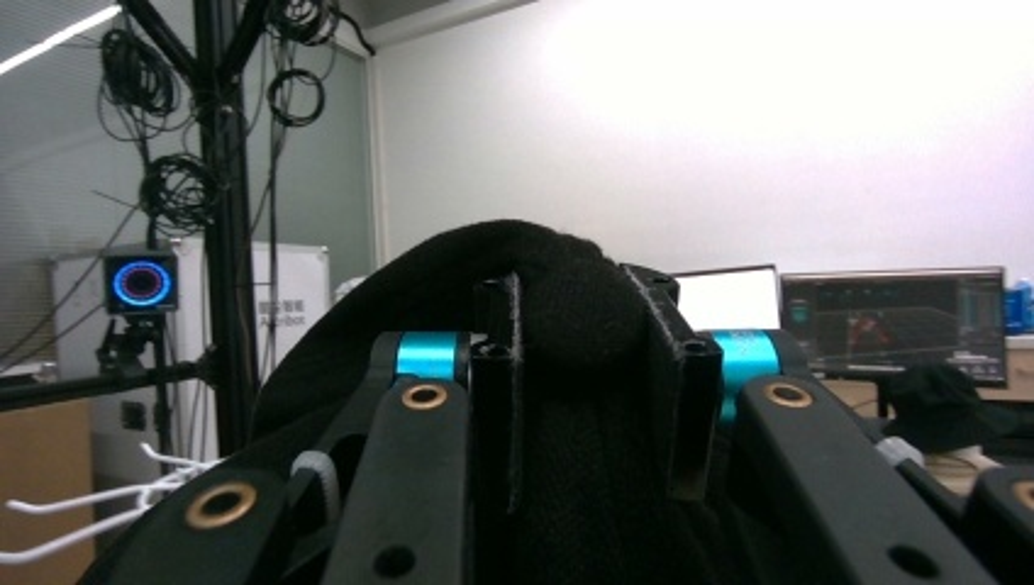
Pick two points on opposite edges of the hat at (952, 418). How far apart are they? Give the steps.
Actual span ≈ 19.3 cm
Edge pixels: (952, 366), (952, 449)
Apparent span = 449 − 366 = 83 px
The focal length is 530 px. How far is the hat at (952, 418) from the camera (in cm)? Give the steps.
Depth = focal length × actual span ÷ apparent span = 530 × 19.3 ÷ 83 = 123.2 cm
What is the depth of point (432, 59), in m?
3.38
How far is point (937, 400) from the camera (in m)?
1.22
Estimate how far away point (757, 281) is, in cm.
158.9
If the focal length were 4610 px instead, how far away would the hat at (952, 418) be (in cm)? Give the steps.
Depth = focal length × actual span ÷ apparent span = 4610 × 19.3 ÷ 83 = 1072.0 cm
